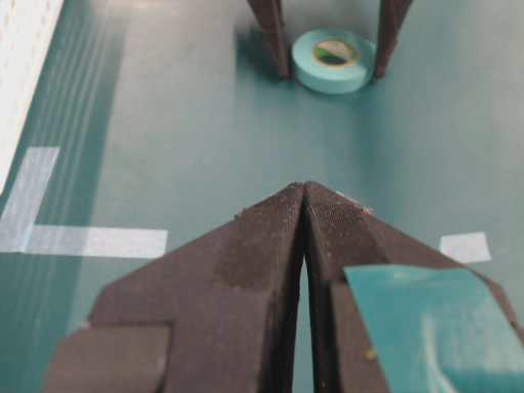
The tape at (334,60) is at a depth of 42.1 centimetres.
To fit around the tape at (334,60), the fingers should spread 5.0 centimetres.
